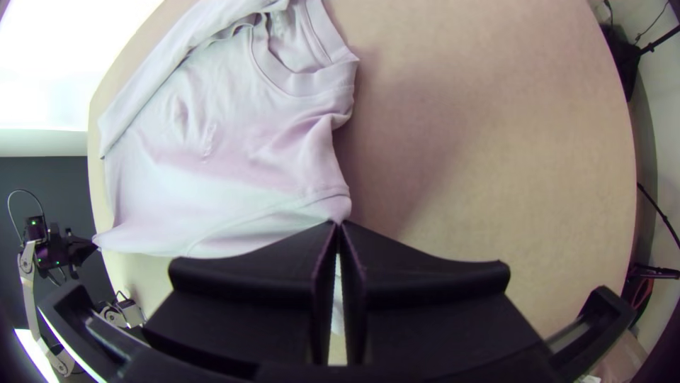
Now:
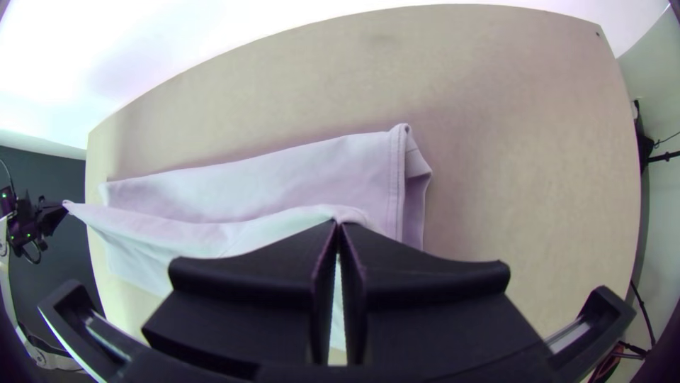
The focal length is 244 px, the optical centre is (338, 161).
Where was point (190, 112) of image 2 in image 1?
[172, 12]
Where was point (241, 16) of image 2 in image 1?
out of view
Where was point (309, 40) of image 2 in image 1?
out of view
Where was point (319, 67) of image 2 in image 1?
out of view
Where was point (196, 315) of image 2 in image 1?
on the gripper
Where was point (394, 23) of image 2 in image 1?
out of view
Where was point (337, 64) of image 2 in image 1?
out of view
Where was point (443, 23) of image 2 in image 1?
out of view
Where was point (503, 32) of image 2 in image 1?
out of view
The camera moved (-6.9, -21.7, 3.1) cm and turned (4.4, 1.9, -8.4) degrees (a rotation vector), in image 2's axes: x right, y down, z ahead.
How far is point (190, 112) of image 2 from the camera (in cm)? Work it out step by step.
In image 1: (172, 12)
Lens distortion: too large to triangulate
Estimated depth ≈ 27.5 cm
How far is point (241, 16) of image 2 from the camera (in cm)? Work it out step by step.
In image 1: out of view, so can't triangulate
Estimated depth ≈ 23.6 cm
